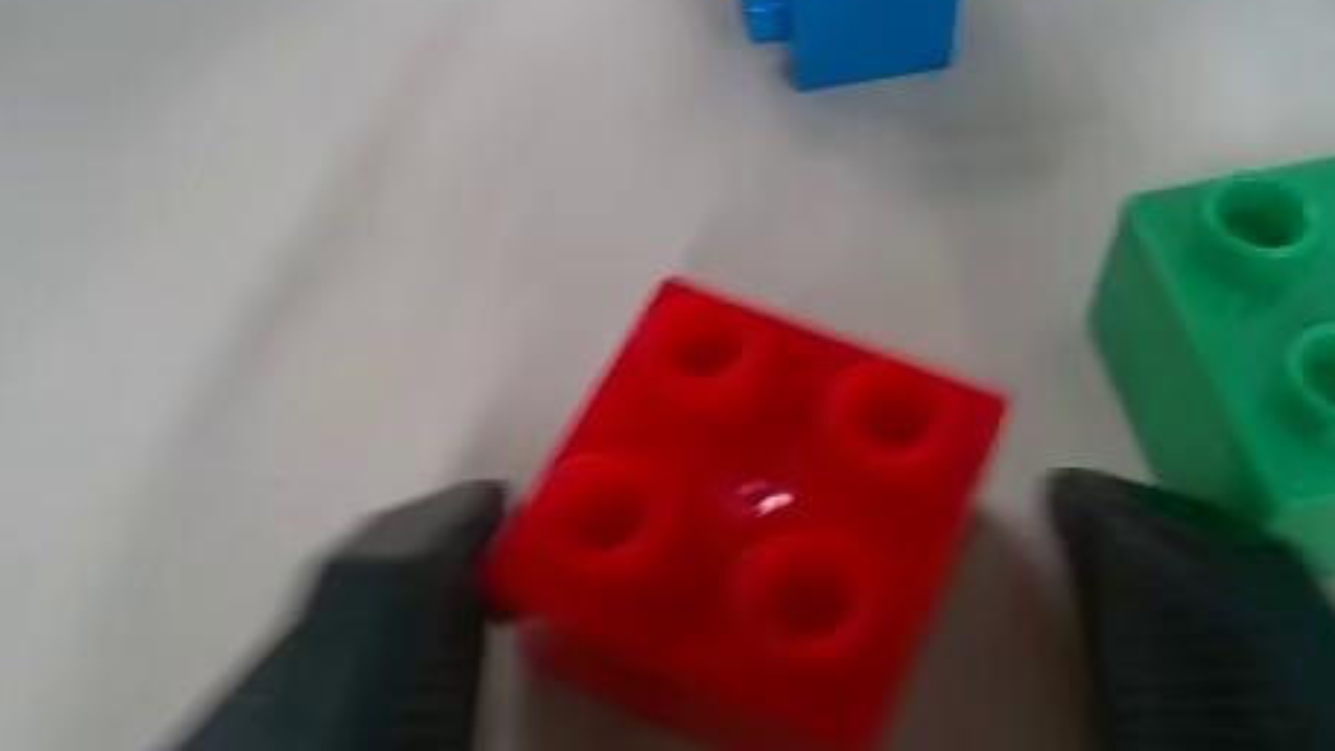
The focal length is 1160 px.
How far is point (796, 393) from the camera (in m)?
0.095
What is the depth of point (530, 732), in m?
0.100
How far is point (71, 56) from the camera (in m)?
0.155
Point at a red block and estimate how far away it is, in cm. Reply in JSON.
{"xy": [731, 547], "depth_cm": 8.8}
